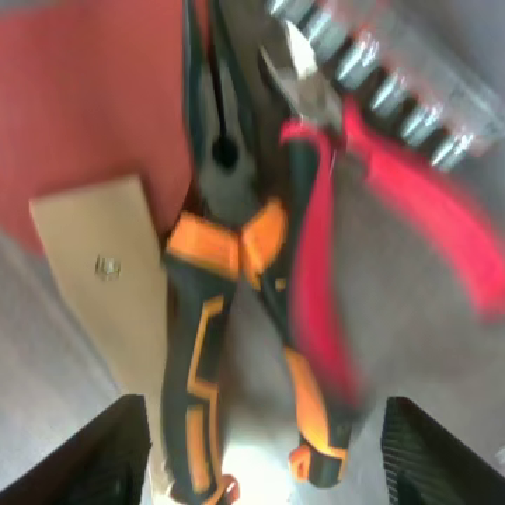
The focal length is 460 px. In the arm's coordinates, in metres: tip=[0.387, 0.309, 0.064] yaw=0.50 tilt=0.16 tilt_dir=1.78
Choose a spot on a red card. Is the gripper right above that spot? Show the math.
Red card: pixel (25, 126)
Going straight down, the gripper lands at: (251, 292)
Error right in the image ~ -0.068 m
Error up in the image ~ 0.058 m
Image right, in the arm's axes = (cos(yaw), sin(yaw)) = (cos(0.50), sin(0.50)) = (0.878, 0.479)
Image up, in the arm's axes = (-sin(yaw), cos(yaw)) = (-0.479, 0.878)
Move = error right * image right + error up * image up = -0.068 * (0.878, 0.479) + 0.058 * (-0.479, 0.878) = (-0.087, 0.018) m
New position = tip + move = (0.387, 0.309) + (-0.087, 0.018) = (0.300, 0.327) m
Distance to move = sqrt((-0.087)**2 + 0.018**2) = 0.089 m
Lined up (within 0.02 m)? 0.089 >= 0.02, so no
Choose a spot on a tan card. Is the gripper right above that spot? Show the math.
Tan card: pixel (117, 267)
Going straight down, the gripper lands at: (251, 292)
Error right in the image ~ -0.041 m
Error up in the image ~ 0.017 m
Image right, in the arm's axes = (cos(yaw), sin(yaw)) = (cos(0.50), sin(0.50)) = (0.878, 0.479)
Image up, in the arm's axes = (-sin(yaw), cos(yaw)) = (-0.479, 0.878)
Move = error right * image right + error up * image up = -0.041 * (0.878, 0.479) + 0.017 * (-0.479, 0.878) = (-0.044, -0.005) m
New position = tip + move = (0.387, 0.309) + (-0.044, -0.005) = (0.343, 0.304) m
Distance to move = sqrt((-0.044)**2 + (-0.005)**2) = 0.044 m
Lined up (within 0.02 m)? 0.044 >= 0.02, so no
